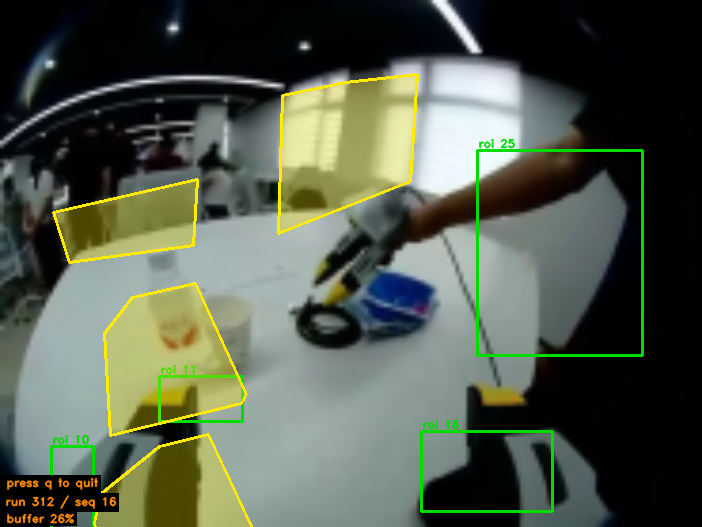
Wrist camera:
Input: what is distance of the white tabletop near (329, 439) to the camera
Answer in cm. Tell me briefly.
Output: 21.2 centimetres, roughly.
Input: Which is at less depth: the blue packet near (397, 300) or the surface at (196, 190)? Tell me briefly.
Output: the blue packet near (397, 300)
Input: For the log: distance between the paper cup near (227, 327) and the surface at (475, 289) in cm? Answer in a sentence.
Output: The distance is about 56.8 centimetres.
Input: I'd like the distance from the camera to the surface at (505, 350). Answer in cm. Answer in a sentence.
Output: Its depth is about 34.9 centimetres.
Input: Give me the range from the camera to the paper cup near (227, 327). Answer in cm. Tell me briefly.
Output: Around 24.5 centimetres.
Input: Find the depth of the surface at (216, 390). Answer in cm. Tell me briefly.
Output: Around 24.1 centimetres.
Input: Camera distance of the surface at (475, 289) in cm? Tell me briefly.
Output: Looks like 54.7 centimetres.
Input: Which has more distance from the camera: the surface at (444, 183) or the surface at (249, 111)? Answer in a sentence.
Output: The farther one is the surface at (249, 111).
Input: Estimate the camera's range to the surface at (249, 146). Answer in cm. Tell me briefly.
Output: About 453.3 centimetres.
